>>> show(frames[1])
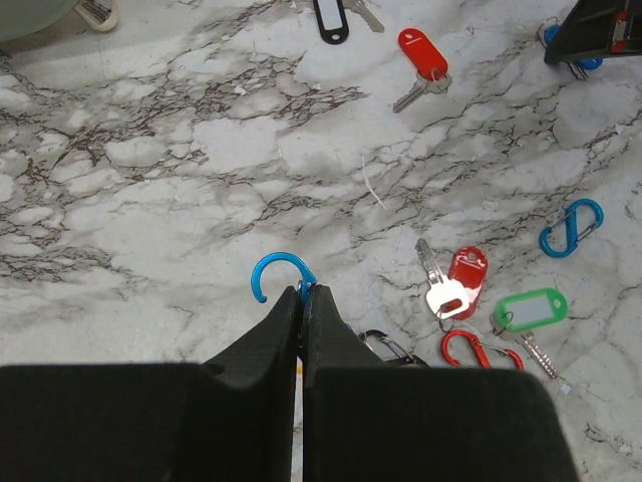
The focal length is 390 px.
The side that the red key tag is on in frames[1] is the right.
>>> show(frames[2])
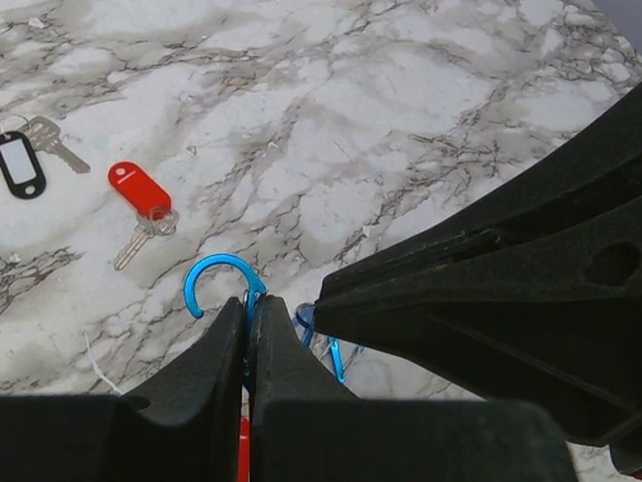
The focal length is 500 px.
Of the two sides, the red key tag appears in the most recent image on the left.
